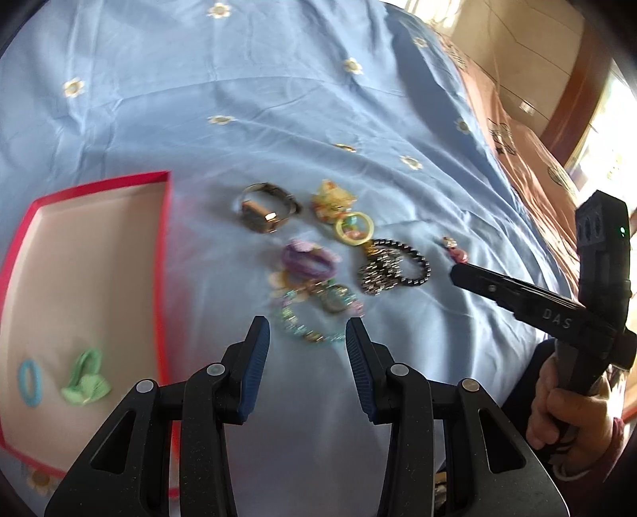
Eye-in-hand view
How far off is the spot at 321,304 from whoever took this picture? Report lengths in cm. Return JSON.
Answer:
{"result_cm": 19.7}
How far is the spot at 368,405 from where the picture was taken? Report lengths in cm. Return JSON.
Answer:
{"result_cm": 6.9}
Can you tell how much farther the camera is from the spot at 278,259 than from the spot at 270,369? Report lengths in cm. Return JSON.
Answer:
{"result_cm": 6.4}
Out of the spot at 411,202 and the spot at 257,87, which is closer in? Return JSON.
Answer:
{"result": "spot at 411,202"}
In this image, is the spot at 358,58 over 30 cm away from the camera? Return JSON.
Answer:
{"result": true}
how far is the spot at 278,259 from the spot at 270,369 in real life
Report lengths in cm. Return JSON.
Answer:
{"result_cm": 9.9}
